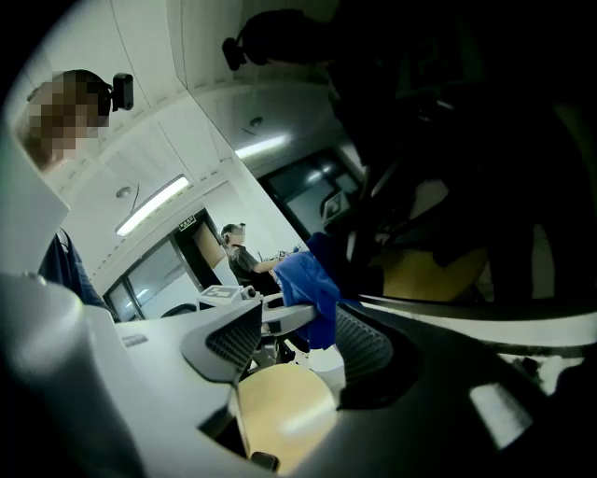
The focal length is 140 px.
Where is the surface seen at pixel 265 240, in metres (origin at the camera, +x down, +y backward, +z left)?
(0.093, -2.422, 0.603)

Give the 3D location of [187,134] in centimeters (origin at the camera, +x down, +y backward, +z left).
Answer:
(-125.5, -126.3, 140.1)

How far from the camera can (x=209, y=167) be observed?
2023 mm

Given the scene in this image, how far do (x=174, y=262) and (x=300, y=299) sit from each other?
316.7 cm

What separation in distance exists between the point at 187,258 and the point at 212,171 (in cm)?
170.5

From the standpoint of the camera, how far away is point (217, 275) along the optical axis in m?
2.65

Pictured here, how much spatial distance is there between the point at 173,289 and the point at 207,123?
9.340ft

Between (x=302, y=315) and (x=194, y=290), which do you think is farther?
(x=194, y=290)

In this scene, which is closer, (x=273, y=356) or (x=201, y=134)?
(x=273, y=356)

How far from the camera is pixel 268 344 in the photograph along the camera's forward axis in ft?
0.63

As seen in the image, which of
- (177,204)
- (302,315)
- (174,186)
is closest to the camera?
(302,315)

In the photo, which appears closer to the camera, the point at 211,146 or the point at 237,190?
the point at 211,146

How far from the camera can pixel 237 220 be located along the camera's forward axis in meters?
2.36

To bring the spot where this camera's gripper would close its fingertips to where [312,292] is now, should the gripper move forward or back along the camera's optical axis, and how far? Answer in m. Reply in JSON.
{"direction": "forward", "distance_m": 0.086}

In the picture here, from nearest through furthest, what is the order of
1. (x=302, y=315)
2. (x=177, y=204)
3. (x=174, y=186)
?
(x=302, y=315), (x=174, y=186), (x=177, y=204)

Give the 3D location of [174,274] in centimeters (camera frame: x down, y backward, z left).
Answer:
(75.9, -216.6, 243.3)

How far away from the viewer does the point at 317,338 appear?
0.550 feet

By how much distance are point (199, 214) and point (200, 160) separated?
1072mm

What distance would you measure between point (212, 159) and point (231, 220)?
1.09 meters

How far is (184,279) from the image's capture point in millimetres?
2148

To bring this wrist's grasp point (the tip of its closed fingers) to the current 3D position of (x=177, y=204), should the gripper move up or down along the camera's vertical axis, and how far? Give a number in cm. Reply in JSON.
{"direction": "up", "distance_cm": 58.2}

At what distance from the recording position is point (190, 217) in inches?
83.33

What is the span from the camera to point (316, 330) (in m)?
0.17

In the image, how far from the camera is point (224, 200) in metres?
2.33

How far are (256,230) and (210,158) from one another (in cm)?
142.7

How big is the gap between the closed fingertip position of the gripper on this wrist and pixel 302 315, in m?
0.09

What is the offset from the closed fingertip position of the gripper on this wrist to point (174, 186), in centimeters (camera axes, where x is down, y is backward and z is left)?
(-64.7, -122.6, 151.3)
